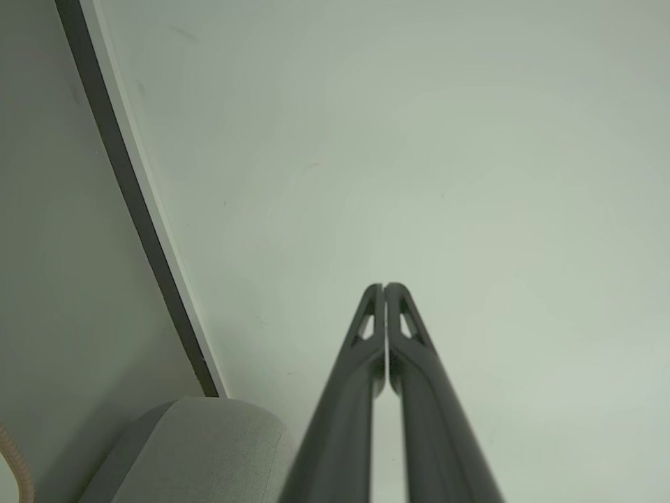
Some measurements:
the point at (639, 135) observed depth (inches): 20.5
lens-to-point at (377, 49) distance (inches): 20.9
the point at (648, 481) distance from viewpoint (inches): 38.5
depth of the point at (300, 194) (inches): 26.3
